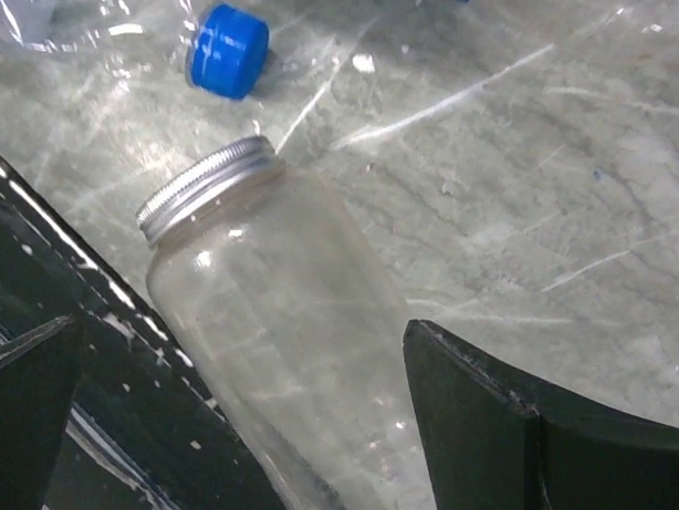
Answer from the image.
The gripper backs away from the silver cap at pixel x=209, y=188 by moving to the right.
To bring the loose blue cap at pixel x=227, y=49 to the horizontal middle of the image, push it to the right.
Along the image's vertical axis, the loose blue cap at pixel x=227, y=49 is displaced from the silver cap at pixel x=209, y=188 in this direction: up.
